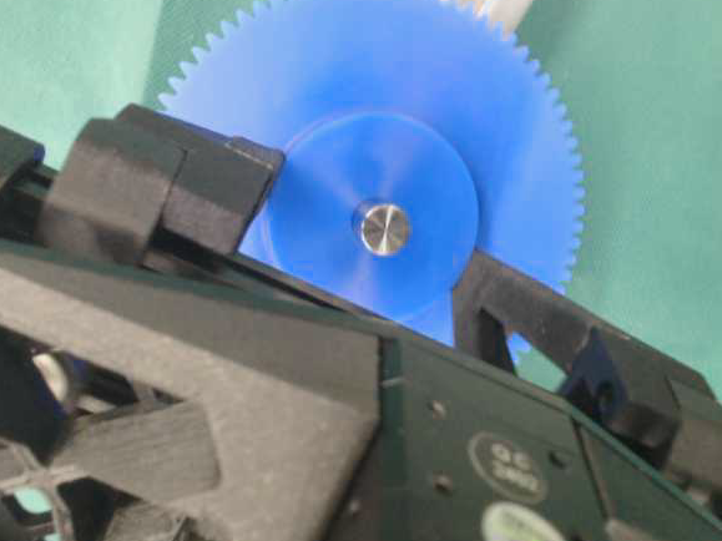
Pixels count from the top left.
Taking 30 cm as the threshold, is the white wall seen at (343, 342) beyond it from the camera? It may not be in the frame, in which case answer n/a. n/a
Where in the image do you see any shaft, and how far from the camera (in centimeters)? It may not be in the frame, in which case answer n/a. (384, 228), 15.7 cm
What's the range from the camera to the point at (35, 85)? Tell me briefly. About 25.1 cm from the camera.
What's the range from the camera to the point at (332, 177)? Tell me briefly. I'd estimate 16.2 cm.
